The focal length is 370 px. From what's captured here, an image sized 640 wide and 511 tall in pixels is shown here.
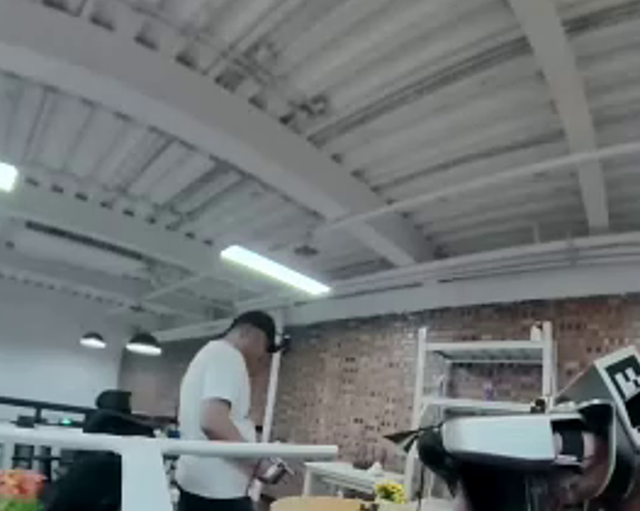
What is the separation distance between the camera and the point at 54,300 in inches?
172.69

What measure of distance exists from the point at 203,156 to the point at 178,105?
89.6 cm

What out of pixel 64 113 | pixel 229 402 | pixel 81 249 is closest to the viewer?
pixel 229 402

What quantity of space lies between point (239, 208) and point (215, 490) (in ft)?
8.97

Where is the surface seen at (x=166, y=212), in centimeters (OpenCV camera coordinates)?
(-143.5, -47.6, 350.0)

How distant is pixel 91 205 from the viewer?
3.18 m

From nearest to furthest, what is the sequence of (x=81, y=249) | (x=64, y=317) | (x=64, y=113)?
1. (x=64, y=113)
2. (x=81, y=249)
3. (x=64, y=317)

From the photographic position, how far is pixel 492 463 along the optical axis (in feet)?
0.75

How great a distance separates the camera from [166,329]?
523.5 centimetres

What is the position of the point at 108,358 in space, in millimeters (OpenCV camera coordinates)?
(-2993, 1393, 4586)

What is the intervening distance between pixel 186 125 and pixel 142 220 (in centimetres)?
193.5

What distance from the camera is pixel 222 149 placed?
7.287 feet

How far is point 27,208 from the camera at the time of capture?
269.4 centimetres

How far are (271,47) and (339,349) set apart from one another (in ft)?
10.86

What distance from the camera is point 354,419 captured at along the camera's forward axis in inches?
154.60

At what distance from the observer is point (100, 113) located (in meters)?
2.22

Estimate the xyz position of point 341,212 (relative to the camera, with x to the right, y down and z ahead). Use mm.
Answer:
(161, -312, 2962)

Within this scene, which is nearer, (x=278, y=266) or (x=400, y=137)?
(x=400, y=137)

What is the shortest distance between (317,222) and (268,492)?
323.7 cm

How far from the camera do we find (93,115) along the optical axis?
2.23 m

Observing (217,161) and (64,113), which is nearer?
(64,113)

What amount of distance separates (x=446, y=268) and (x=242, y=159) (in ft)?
7.33

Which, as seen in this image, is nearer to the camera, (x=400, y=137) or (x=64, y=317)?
(x=400, y=137)
